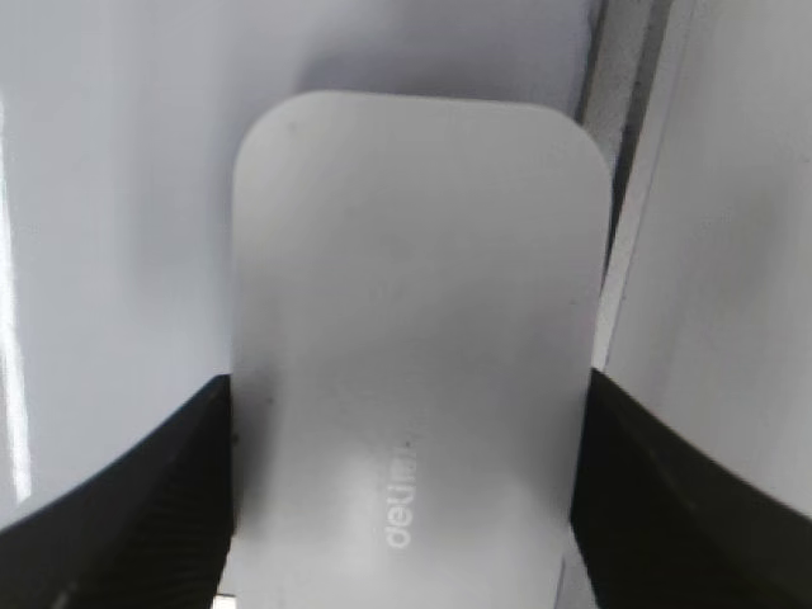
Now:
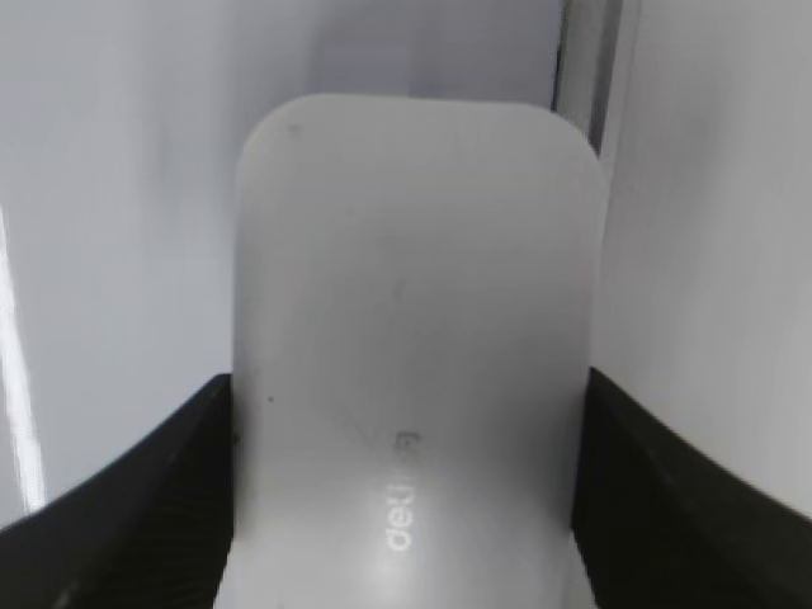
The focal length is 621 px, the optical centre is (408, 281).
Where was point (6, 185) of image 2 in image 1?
out of view
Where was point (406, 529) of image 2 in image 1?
moved
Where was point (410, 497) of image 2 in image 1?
moved
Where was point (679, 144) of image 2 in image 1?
out of view
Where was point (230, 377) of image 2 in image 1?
on the gripper
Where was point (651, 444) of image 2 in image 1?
on the gripper
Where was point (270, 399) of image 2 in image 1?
moved
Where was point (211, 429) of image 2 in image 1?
on the gripper
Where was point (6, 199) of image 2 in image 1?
out of view
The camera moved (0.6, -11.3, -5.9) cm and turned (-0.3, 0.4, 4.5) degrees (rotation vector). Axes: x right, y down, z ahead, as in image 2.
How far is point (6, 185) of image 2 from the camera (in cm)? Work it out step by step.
Match in image 1: out of view, so can't triangulate
Depth by eye ≈ 16.6 cm
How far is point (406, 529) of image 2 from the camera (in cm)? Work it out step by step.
Match in image 1: it moved, so can't triangulate
Depth by eye ≈ 10.7 cm
